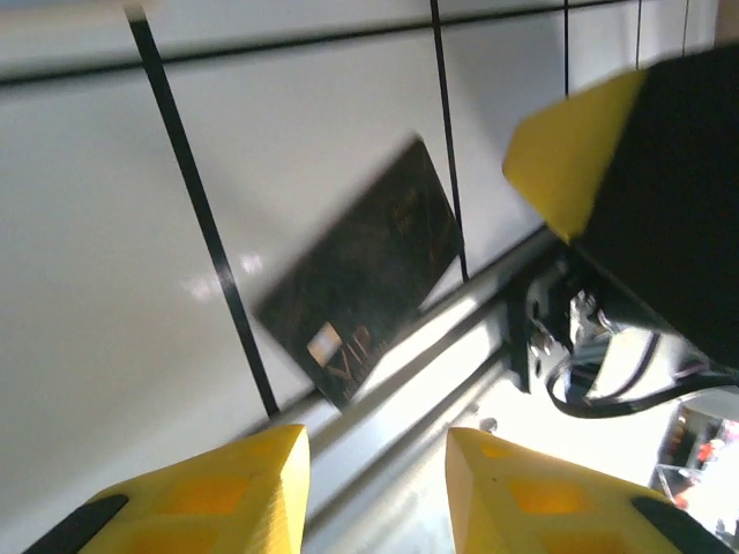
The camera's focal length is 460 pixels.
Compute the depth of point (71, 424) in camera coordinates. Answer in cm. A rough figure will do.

Point (71, 424) is at a depth of 10 centimetres.

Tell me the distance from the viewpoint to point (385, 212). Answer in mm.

From the viewpoint of this photo, point (385, 212) is 155 millimetres away.

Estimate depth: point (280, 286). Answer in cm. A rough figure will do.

In camera coordinates, point (280, 286) has a depth of 13 centimetres.

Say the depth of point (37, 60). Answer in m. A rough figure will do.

The z-distance from the camera to point (37, 60) is 0.08 metres.

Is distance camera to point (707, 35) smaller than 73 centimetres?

Yes.

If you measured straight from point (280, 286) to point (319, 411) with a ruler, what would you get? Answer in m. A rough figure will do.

Between point (280, 286) and point (319, 411), the distance is 0.05 metres.

